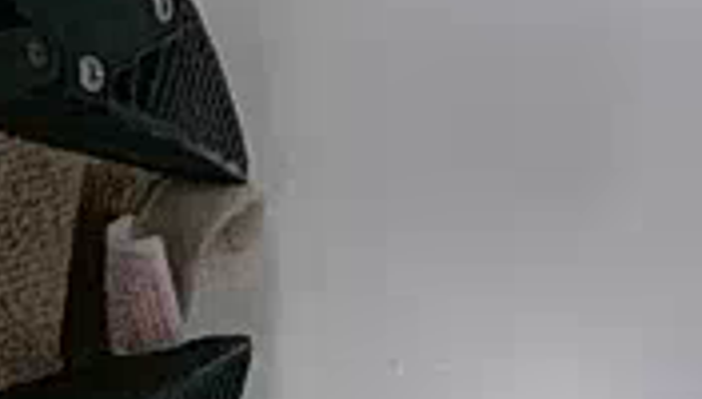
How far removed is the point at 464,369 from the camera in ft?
0.794

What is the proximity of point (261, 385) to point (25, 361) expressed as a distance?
0.169 ft

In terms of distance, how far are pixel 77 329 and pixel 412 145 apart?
3.73 inches

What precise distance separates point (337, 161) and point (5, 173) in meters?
0.076

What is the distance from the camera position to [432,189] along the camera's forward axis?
243 mm

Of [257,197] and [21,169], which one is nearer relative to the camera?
[21,169]

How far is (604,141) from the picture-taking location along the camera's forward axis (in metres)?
0.267

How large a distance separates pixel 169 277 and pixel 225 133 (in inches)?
1.43

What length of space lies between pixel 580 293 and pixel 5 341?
0.501 feet

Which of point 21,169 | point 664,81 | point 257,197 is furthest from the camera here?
point 664,81

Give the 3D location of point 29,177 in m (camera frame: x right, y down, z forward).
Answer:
(-0.064, -0.004, 0.198)

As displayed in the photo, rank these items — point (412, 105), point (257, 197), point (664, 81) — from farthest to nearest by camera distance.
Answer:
1. point (664, 81)
2. point (412, 105)
3. point (257, 197)

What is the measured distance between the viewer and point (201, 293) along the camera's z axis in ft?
0.718

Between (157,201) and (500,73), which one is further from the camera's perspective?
(500,73)

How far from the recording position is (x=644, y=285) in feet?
0.880

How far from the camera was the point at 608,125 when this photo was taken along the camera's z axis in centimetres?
26.8

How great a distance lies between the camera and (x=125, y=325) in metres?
0.205

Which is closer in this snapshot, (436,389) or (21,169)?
(21,169)

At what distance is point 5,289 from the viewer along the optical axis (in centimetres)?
19.6

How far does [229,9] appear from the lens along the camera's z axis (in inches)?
8.96

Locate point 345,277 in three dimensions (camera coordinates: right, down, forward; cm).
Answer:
(-0.1, 2.1, 23.2)

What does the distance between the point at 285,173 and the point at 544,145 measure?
0.080 metres

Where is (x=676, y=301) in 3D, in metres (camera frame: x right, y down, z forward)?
(0.108, 0.034, 0.273)
